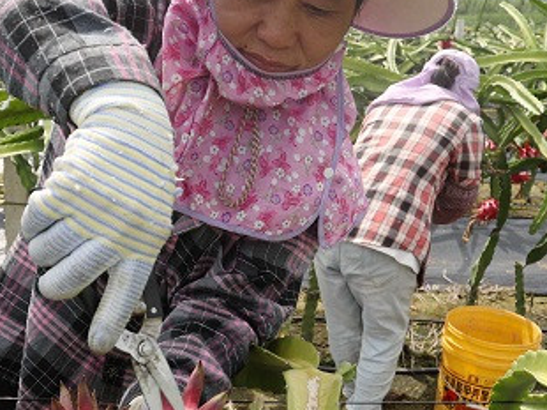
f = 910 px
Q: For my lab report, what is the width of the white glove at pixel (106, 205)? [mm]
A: 114 mm.
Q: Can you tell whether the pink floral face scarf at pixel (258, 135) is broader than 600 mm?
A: No.
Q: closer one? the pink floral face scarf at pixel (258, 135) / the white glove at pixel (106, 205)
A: The white glove.
